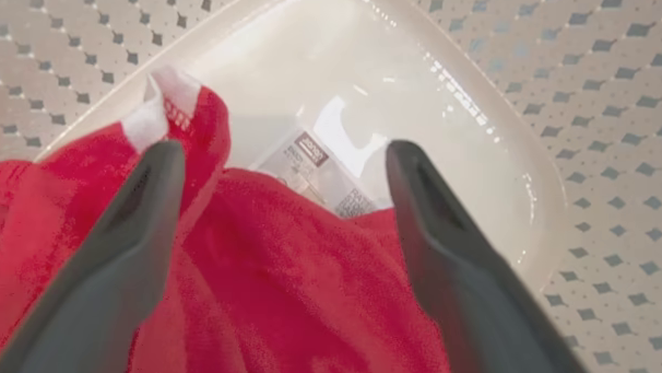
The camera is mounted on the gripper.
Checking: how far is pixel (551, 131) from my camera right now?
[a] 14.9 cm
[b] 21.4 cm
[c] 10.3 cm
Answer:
b
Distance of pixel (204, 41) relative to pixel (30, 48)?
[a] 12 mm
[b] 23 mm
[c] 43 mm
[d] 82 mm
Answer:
d
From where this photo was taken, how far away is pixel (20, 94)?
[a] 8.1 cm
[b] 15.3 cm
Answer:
b
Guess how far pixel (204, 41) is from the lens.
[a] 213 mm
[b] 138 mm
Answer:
a
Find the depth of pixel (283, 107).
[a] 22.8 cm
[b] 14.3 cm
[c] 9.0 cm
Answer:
a
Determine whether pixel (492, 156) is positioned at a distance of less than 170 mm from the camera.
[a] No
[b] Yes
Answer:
a
